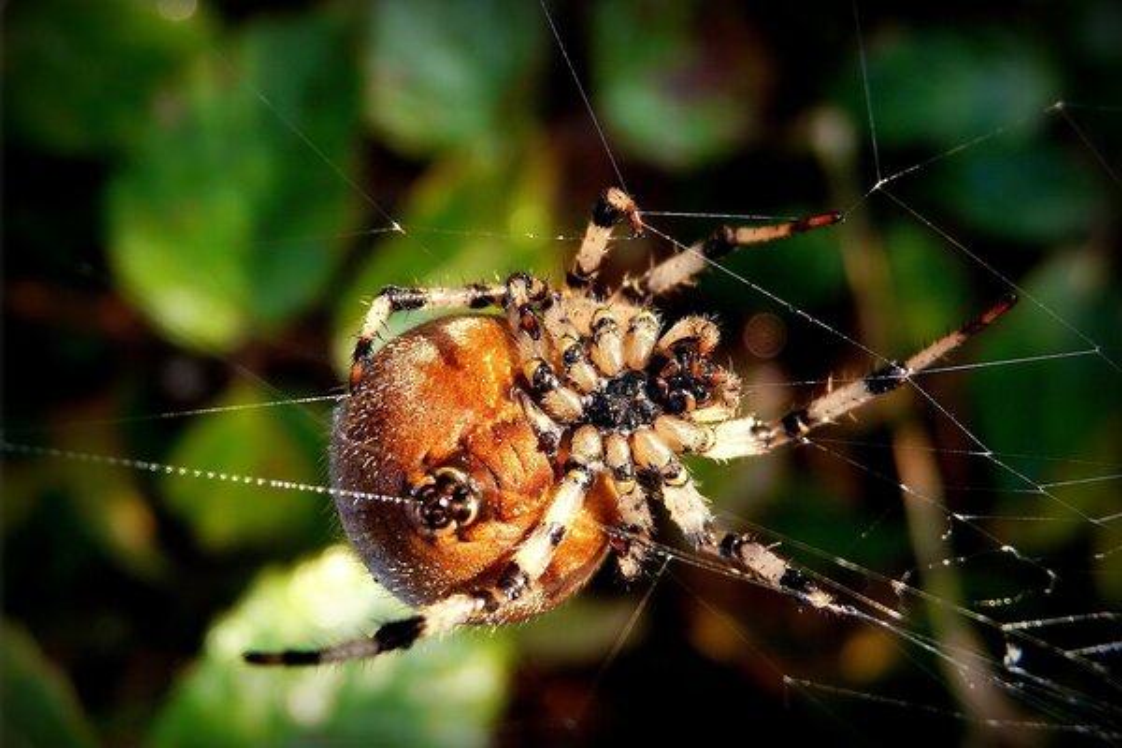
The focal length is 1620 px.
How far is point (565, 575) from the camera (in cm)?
7.9
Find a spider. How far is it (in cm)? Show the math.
Pixel: (554, 440)
Edge pixels: (245, 653), (1014, 300)
Apparent size = √((1014 - 245)² + (653 - 300)²) = 846 px
Actual size ≈ 4.1 cm
Distance from the camera = focal length · actual size / apparent size = 1620 · 4.1 / 846 = 7.9 cm
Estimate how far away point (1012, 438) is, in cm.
10.9
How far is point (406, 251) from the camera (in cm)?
10.6
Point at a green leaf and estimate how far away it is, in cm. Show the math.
Pixel: (240, 187)
Edge pixels: (172, 337), (326, 15)
Apparent size = √((326 - 172)² + (337 - 15)²) = 357 px
Actual size ≈ 2.5 cm
Distance from the camera = focal length · actual size / apparent size = 1620 · 2.5 / 357 = 11.3 cm
